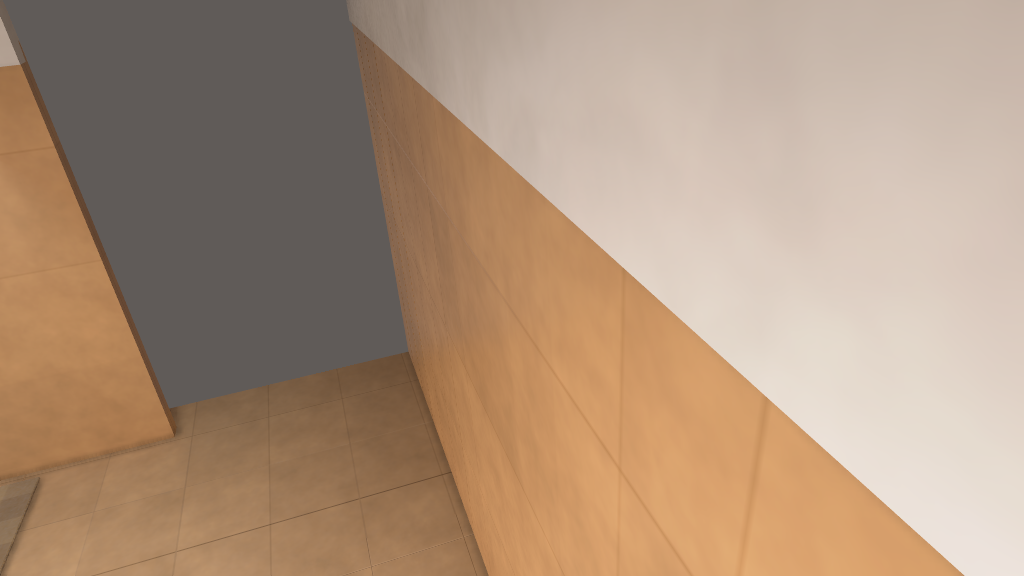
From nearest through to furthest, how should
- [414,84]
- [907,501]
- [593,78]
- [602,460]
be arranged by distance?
[907,501] < [593,78] < [602,460] < [414,84]

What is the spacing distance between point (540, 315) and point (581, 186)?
0.42 meters

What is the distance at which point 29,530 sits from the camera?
11.165 feet

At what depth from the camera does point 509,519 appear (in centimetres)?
215.7

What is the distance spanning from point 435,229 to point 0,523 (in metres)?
3.00

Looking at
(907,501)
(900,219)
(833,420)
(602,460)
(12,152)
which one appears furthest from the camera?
(12,152)

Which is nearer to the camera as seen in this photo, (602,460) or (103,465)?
(602,460)

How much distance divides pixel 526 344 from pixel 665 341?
0.67m

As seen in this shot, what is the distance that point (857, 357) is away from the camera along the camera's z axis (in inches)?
19.61

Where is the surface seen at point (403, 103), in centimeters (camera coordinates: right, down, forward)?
(-40.3, -68.5, 243.2)

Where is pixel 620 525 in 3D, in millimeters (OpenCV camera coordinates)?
(186, 408, 1125)

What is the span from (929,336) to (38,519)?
168.63 inches

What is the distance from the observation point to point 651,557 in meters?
1.02

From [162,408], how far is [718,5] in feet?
13.46

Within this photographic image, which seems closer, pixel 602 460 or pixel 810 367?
pixel 810 367

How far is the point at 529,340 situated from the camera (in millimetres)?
1437

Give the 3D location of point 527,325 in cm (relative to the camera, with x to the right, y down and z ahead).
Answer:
(3.4, 8.2, 142.7)

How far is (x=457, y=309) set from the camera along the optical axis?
225.8 cm

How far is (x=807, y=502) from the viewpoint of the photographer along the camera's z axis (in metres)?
0.61

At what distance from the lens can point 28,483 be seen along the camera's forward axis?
3677 millimetres

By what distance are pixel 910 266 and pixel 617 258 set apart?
461 millimetres

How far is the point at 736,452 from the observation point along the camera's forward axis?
71.3cm

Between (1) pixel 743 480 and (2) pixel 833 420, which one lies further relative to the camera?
(1) pixel 743 480
